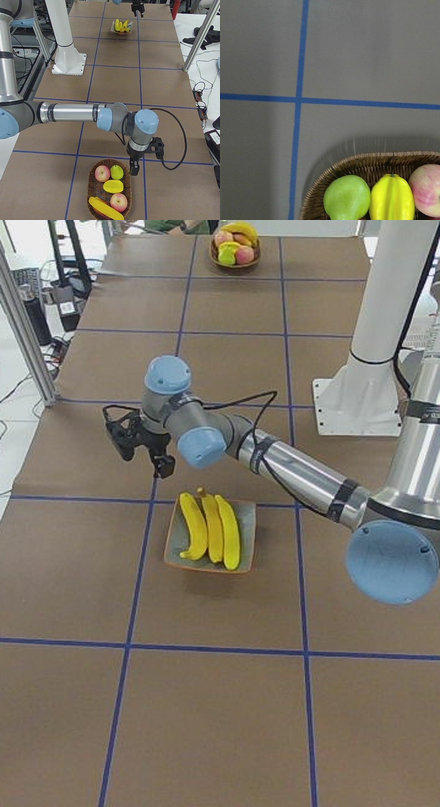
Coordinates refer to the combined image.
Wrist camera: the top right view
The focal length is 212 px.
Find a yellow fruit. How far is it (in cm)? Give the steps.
Position in the image: (392, 199)
Opposite edges: (371, 196), (413, 196)
Apparent size = 413 − 371 = 42 px
Actual size ≈ 6.5 cm
Distance = focal length × actual size / apparent size = 212 × 6.5 / 42 = 32.8 cm
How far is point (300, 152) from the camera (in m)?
0.367
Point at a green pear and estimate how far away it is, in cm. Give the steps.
Position in the image: (345, 198)
Opposite edges: (323, 197), (370, 197)
Apparent size = 370 − 323 = 47 px
Actual size ≈ 7.3 cm
Distance = focal length × actual size / apparent size = 212 × 7.3 / 47 = 32.9 cm
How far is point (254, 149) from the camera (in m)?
0.355
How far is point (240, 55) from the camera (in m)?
0.343
